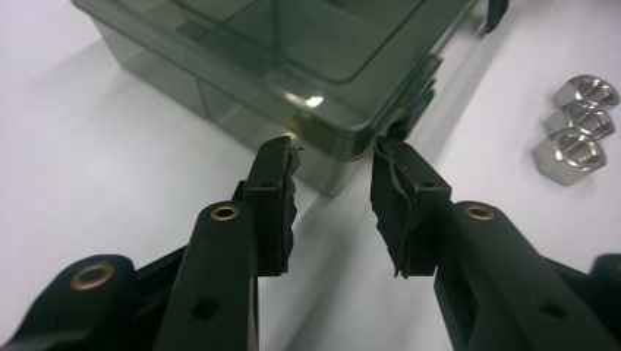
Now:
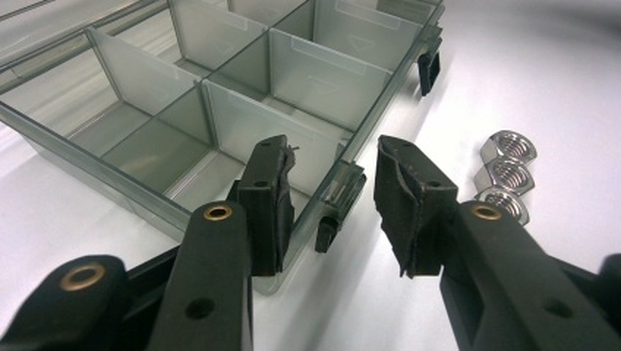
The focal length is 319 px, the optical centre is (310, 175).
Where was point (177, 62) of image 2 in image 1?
out of view
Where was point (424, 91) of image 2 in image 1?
[489, 27]
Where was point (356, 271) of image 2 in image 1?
hidden
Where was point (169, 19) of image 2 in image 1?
out of view
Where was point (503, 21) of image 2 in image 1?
out of view
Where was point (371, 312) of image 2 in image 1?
hidden
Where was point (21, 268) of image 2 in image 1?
[108, 158]
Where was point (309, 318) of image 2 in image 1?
[369, 223]
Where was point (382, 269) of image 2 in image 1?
hidden
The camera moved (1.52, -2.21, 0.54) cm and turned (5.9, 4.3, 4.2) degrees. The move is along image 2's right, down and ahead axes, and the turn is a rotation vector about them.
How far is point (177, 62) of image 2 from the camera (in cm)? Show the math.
Same point in image 1: out of view, so can't triangulate
Depth ~ 19.6 cm
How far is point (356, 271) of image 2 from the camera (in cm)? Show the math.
Same point in image 1: hidden, so can't triangulate
Depth ~ 12.6 cm
